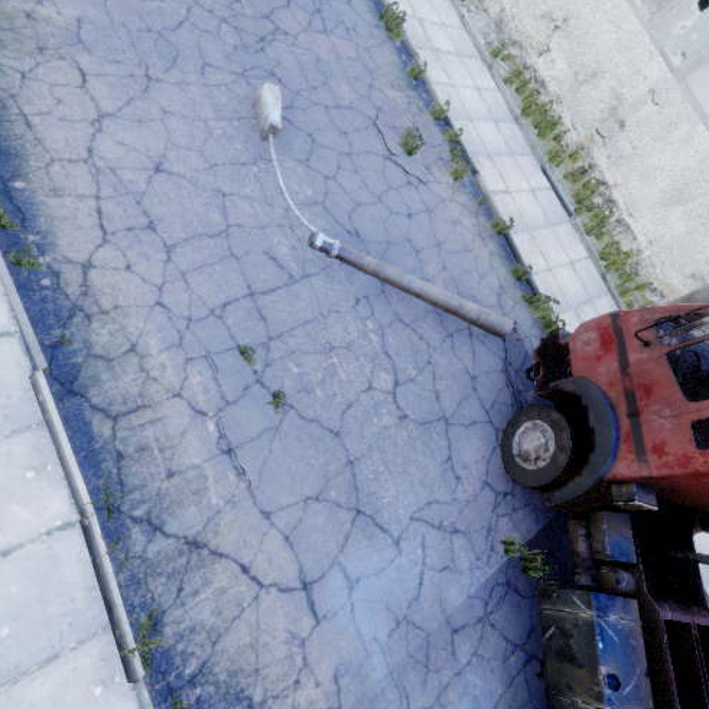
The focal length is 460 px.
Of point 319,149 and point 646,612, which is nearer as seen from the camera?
point 646,612

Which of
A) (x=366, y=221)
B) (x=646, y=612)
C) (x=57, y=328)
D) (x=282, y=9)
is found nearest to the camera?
(x=57, y=328)

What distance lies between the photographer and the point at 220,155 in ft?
21.7

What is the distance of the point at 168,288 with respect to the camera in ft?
18.1

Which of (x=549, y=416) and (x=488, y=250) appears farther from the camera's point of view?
(x=488, y=250)

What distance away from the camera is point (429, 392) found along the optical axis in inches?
291

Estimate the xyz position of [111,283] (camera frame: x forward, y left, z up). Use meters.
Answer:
(5.16, 2.83, 0.83)

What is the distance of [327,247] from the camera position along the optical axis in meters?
6.86

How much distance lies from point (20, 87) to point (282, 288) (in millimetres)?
4022

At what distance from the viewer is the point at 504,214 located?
10402 mm

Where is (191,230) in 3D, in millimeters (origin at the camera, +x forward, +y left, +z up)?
(5958, 2187, 1660)

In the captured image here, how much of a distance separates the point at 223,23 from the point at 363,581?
8.89 m

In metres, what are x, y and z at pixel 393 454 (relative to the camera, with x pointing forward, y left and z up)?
(6.60, -0.52, -1.39)

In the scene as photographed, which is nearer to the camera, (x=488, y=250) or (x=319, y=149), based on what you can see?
(x=319, y=149)

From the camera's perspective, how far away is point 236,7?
7864 mm

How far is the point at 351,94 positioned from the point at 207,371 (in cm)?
648

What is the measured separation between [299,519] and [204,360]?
222 cm

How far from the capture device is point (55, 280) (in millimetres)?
4826

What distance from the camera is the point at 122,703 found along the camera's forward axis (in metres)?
4.05

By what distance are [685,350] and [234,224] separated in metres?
6.43

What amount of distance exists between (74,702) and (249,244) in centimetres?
527

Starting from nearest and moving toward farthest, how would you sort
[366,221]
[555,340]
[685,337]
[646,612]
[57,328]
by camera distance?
[57,328]
[646,612]
[685,337]
[555,340]
[366,221]

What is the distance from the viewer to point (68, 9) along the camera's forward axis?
5998 millimetres
